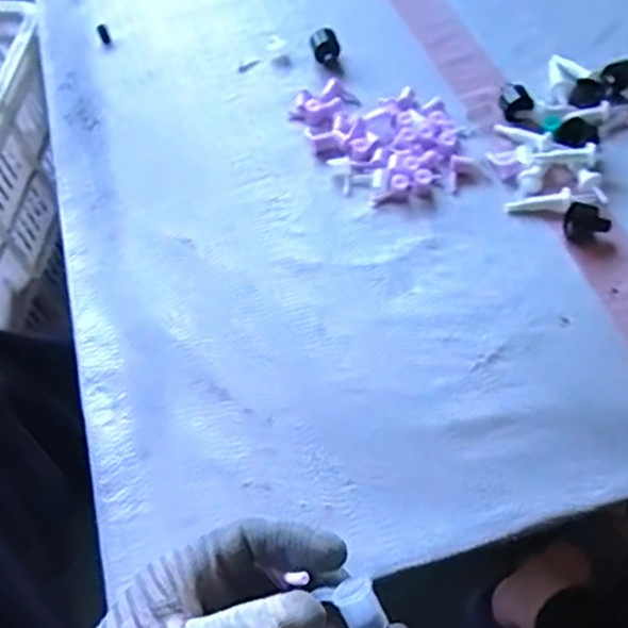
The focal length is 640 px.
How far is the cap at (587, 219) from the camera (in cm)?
56.5
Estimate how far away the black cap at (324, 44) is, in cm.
68.9
